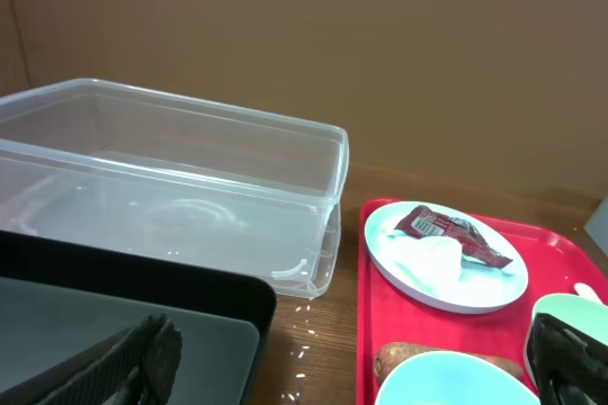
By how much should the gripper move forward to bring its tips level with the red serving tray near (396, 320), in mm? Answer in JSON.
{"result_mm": 182}
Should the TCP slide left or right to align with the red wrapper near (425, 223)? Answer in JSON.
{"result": "right"}
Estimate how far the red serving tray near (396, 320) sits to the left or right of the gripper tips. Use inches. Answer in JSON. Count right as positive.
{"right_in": 1.6}
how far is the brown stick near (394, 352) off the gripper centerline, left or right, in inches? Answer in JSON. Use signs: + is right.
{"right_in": 1.2}
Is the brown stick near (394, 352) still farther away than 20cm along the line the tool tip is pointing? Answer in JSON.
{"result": false}
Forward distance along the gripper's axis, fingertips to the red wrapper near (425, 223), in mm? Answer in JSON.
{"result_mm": 271}
